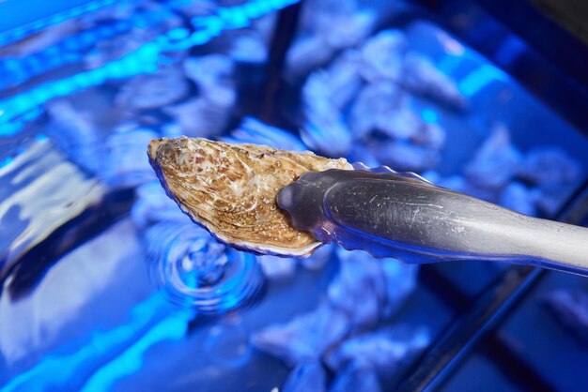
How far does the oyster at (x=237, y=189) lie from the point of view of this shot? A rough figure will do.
38 centimetres

